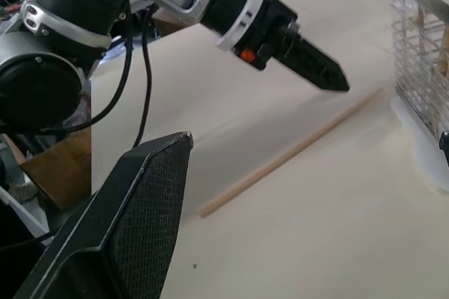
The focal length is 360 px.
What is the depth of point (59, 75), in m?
0.261
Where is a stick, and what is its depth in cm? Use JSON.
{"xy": [257, 175], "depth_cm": 33.9}
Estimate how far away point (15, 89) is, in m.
0.250
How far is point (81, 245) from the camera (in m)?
0.056
